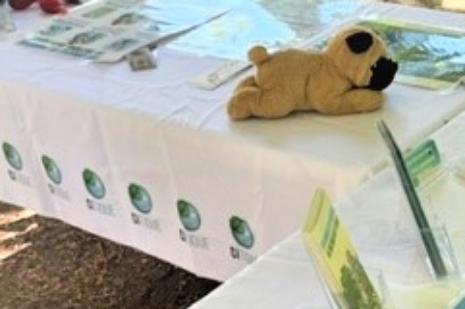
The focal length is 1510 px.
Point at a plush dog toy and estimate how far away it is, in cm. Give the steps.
Position in the image: (317, 78)
Opposite edges: (230, 97), (396, 62)
Apparent size = sqrt((396 - 230)^2 + (97 - 62)^2) = 170 px
Real size: about 26.6 cm
Distance = focal length * real size / apparent size = 1510 * 26.6 / 170 = 236.3 cm
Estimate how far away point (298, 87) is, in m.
2.374
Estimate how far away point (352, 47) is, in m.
2.345
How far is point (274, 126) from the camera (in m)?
2.379
